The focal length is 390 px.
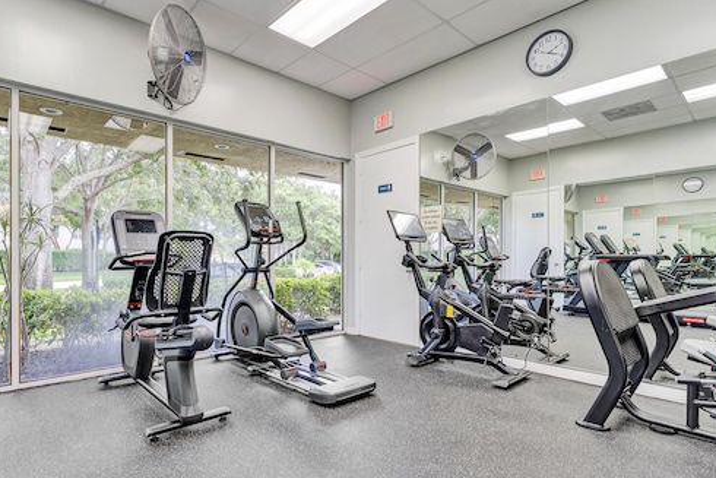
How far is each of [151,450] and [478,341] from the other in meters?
2.81

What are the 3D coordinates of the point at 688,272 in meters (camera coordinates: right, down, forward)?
(2.72, 0.29, 3.40)

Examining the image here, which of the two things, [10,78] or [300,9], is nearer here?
[10,78]

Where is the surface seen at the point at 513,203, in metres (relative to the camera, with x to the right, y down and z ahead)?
(1.75, -0.38, 4.60)

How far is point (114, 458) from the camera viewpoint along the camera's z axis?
2.03 meters

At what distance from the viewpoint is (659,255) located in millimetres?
3699

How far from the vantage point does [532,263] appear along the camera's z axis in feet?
14.6

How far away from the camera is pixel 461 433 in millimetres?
2444

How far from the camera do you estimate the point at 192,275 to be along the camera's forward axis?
8.48 ft

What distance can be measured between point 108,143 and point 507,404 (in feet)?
14.1

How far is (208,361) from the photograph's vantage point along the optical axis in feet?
13.2

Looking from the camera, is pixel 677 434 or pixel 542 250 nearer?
pixel 677 434

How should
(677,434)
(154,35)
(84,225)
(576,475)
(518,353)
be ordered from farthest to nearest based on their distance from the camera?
(518,353)
(84,225)
(154,35)
(677,434)
(576,475)

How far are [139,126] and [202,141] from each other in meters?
0.69

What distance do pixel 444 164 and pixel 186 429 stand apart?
161 inches

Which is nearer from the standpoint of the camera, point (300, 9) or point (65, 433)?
point (65, 433)

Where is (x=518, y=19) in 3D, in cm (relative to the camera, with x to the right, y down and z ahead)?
(155, -213, 409)

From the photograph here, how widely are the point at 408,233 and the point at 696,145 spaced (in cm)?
256

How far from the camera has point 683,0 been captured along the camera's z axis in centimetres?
335

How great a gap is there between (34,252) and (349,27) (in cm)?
368

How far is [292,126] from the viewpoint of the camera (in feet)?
17.1

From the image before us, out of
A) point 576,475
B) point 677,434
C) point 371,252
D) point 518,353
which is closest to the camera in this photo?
point 576,475

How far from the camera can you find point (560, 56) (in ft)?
13.0
